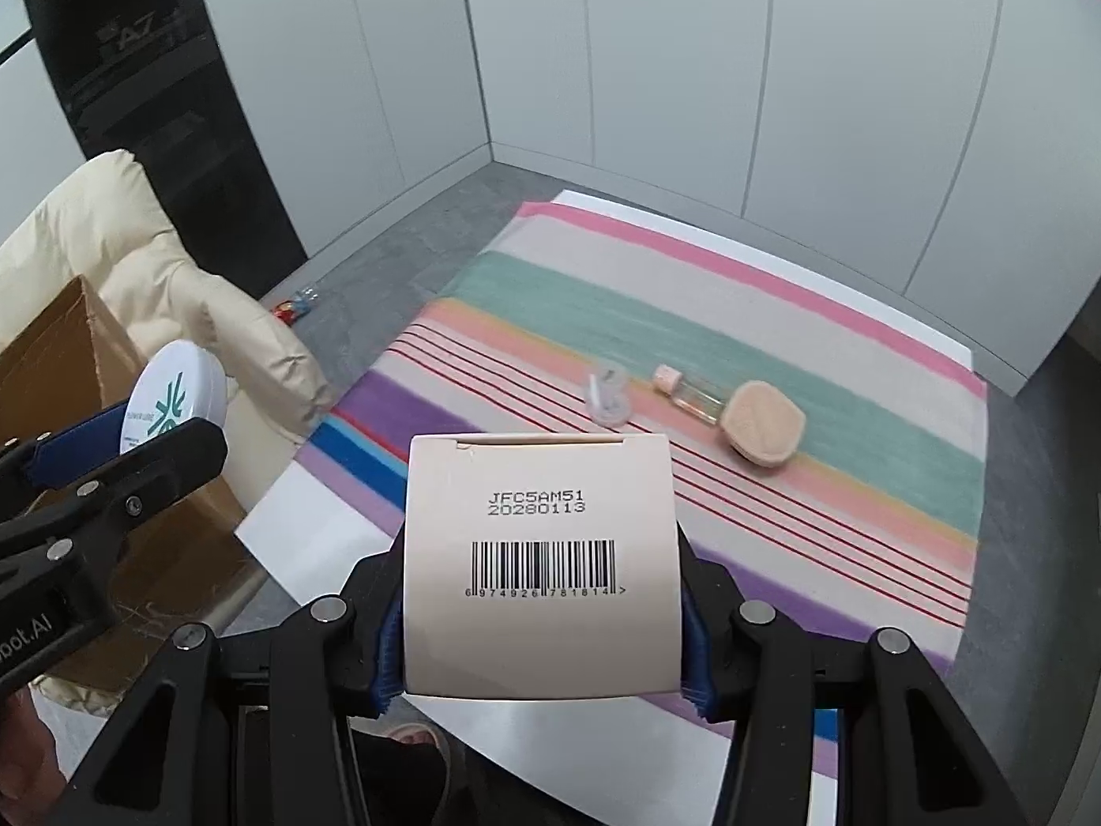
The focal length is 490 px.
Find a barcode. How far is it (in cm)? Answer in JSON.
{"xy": [572, 565], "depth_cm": 8.2}
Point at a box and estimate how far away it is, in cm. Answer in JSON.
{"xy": [172, 590], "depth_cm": 31.3}
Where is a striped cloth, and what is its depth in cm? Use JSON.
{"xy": [861, 537], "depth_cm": 30.1}
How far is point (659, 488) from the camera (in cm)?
8.7
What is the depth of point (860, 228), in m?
0.916
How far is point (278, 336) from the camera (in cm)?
40.3
